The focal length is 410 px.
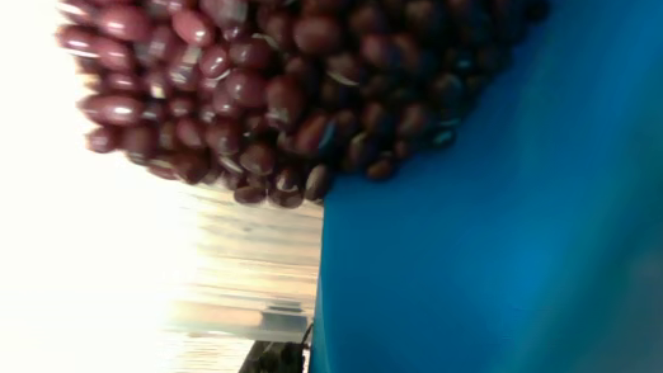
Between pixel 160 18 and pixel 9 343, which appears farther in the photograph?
pixel 9 343

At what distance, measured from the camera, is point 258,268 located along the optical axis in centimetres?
16.0

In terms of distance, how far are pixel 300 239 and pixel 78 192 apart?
0.253 feet

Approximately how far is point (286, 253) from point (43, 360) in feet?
0.380

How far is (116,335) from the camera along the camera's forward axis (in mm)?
169

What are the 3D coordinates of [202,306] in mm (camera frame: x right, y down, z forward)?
(-52, 49, 167)

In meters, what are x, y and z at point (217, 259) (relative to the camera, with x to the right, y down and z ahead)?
(-0.043, 0.027, 0.155)

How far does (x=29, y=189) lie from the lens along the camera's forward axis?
0.419 feet

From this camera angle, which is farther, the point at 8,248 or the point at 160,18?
the point at 8,248

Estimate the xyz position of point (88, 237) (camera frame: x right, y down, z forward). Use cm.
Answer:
(-8.5, 1.8, 14.1)

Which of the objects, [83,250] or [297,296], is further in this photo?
[297,296]

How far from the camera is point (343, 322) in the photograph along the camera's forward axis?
77 millimetres

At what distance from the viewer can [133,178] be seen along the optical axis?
0.430 ft

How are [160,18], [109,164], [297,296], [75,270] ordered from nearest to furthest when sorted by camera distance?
1. [160,18]
2. [109,164]
3. [75,270]
4. [297,296]

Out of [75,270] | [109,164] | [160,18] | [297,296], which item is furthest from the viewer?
[297,296]

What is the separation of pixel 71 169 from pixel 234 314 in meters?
0.085

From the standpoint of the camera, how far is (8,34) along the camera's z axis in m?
0.103

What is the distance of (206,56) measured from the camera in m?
0.074

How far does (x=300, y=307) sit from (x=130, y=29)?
13.3 centimetres

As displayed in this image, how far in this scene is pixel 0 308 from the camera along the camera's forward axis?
0.498 feet

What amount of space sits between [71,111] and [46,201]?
35 mm

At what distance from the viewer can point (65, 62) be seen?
0.109 metres
